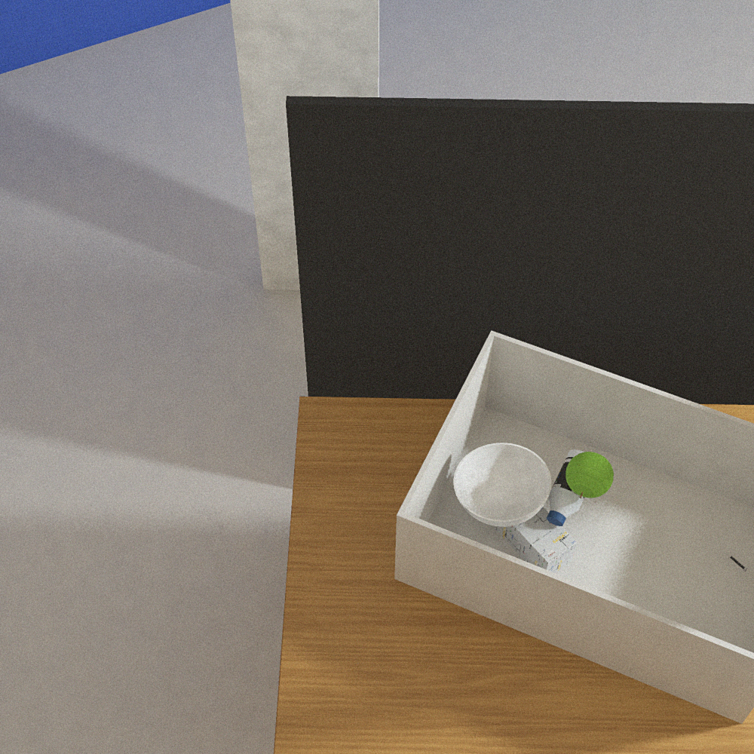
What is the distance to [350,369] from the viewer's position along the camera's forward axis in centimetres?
255.1

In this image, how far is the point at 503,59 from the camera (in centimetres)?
395.8

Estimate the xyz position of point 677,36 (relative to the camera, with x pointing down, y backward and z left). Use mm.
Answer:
(-1150, -4028, -1015)

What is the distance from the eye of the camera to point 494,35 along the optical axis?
402.8 centimetres

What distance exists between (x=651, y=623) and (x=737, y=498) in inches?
17.40

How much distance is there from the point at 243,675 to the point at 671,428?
119.9 centimetres

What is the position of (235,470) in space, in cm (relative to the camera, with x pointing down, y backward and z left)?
(23.6, -302.0, 35.8)

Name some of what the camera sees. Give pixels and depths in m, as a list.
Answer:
- bowl [502,484]: 2.046 m

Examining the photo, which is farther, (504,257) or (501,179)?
(504,257)

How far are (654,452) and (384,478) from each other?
18.92 inches

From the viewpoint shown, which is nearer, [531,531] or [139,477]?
[531,531]

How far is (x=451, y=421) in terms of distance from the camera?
1.96 metres

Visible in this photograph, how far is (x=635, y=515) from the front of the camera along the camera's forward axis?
209.4 cm

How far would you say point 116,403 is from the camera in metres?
3.14

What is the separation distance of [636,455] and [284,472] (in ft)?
3.70

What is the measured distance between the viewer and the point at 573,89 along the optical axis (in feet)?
12.70

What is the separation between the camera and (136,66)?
3931 mm

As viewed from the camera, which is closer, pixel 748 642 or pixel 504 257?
pixel 748 642
